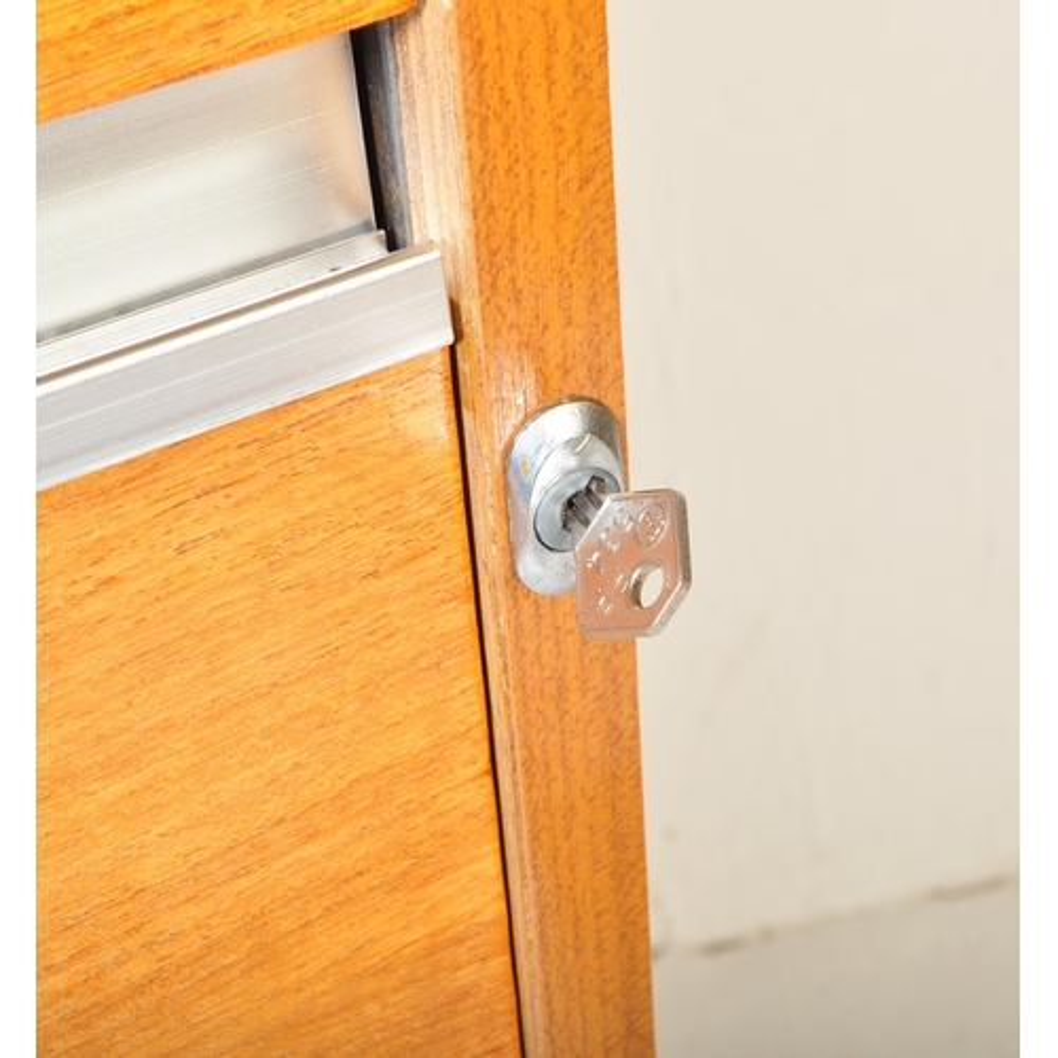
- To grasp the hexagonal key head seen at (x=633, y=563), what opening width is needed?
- Around 21 mm across.
